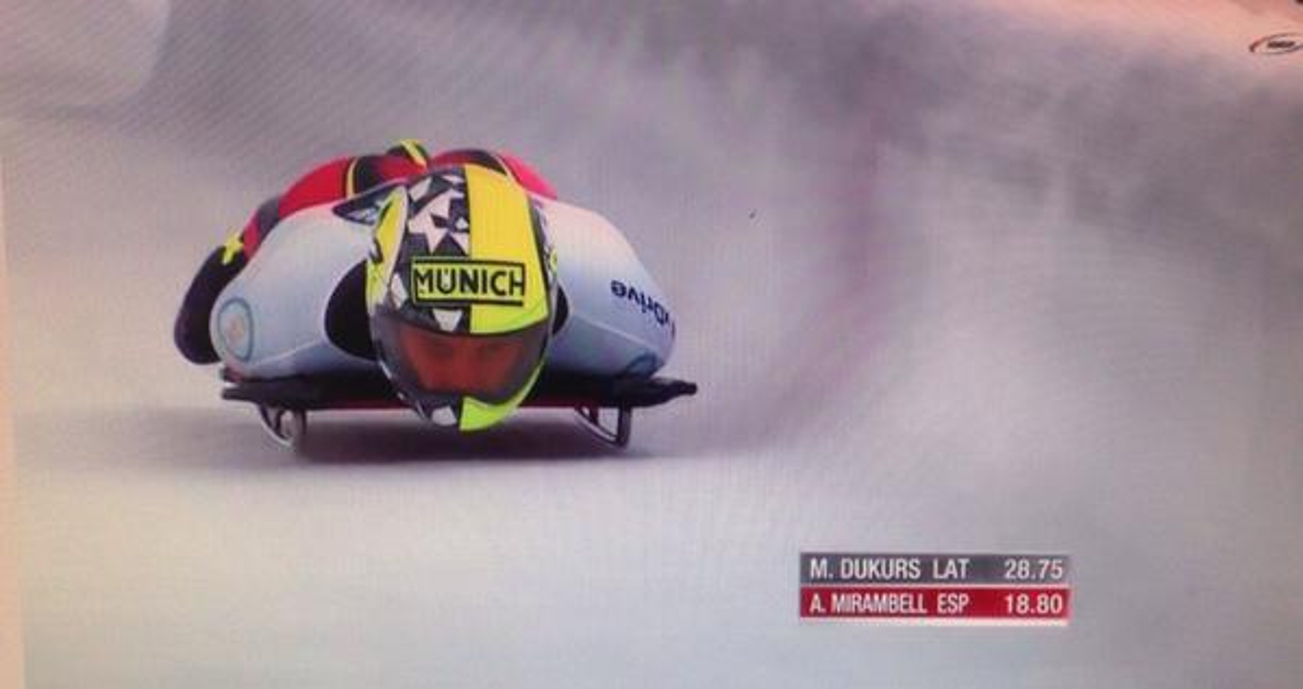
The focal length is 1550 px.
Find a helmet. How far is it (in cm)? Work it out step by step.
Location: (460, 294)
Edge pixels: (455, 166), (466, 429)
Size in pixels = sqrt((466 - 455)**2 + (429 - 166)**2) = 263 px
Physical size ~ 30.2 cm
Depth = focal length * physical size / size in pixels = 1550 * 30.2 / 263 = 178.0 cm
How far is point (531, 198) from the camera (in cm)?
179.5
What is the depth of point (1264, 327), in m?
1.83
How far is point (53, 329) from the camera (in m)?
1.82
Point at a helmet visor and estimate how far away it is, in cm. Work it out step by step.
Location: (468, 359)
Edge pixels: (396, 353), (538, 364)
Size in pixels = sqrt((538 - 396)**2 + (364 - 353)**2) = 142 px
Physical size ~ 16.3 cm
Depth = focal length * physical size / size in pixels = 1550 * 16.3 / 142 = 177.9 cm
